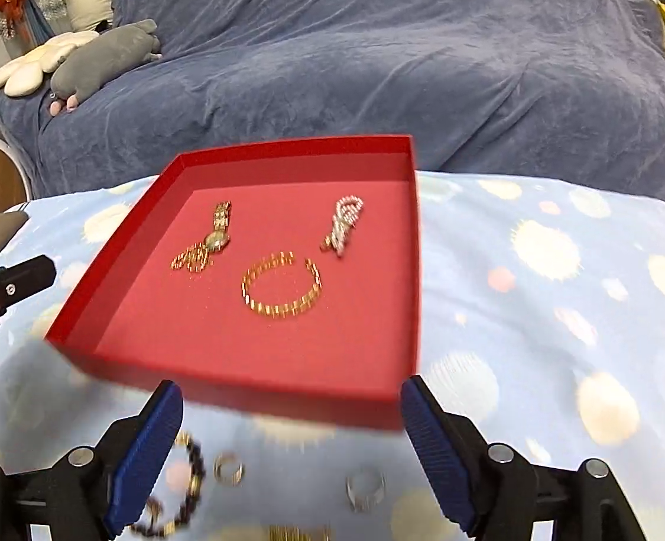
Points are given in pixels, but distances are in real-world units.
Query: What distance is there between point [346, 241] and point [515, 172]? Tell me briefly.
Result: Just about 590mm.
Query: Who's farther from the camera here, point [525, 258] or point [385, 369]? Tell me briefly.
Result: Point [525, 258], by depth.
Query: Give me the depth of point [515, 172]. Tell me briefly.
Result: It's roughly 692mm from the lens.
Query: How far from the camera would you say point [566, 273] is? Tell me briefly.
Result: I'd say 247mm.
